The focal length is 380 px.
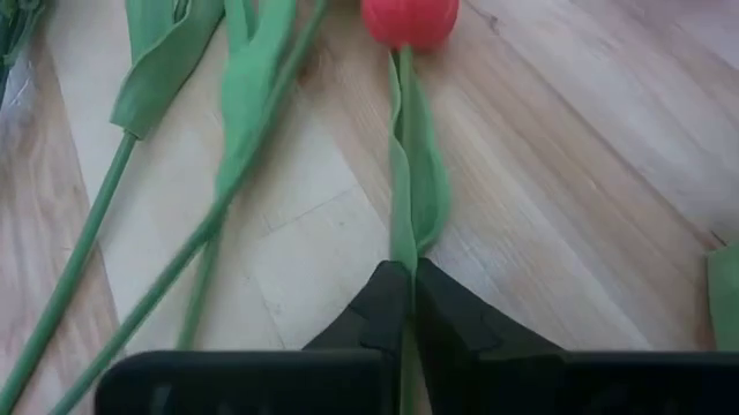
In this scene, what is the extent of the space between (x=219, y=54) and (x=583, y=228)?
13.5 centimetres

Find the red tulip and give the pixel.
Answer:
[410,22]

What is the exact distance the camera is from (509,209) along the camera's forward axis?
0.106 metres

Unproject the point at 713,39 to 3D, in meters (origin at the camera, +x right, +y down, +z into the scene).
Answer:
(0.110, -0.054, 0.119)

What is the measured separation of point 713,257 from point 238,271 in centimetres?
12.5

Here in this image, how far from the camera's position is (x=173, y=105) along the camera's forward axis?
0.435ft

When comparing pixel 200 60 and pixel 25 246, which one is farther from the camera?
pixel 200 60

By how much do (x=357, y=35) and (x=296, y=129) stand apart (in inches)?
1.71

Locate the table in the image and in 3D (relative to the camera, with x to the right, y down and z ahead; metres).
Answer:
[601,151], at (0.068, -0.017, 0.109)

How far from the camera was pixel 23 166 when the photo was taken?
0.129 meters

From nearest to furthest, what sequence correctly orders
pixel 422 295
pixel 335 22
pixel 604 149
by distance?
pixel 422 295
pixel 604 149
pixel 335 22

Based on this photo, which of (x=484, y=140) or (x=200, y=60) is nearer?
(x=484, y=140)

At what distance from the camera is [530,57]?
12.3 centimetres

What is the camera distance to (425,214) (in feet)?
0.354

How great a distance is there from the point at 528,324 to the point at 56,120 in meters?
0.171

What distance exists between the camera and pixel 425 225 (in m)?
0.107

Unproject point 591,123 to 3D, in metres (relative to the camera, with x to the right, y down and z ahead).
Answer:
(0.067, -0.026, 0.113)

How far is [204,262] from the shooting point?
0.107 metres

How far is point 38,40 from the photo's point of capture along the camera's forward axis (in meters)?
0.150
